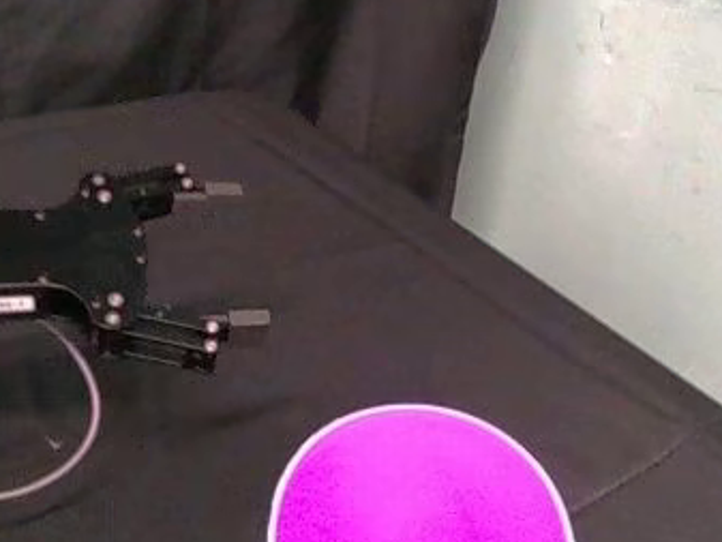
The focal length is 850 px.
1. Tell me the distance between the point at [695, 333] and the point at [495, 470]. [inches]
29.2in
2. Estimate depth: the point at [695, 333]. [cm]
84.5cm
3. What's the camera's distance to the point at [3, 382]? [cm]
47.5cm
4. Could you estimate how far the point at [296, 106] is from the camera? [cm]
93.2cm
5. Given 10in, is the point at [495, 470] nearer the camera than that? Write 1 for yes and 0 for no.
1
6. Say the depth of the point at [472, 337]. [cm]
55.7cm
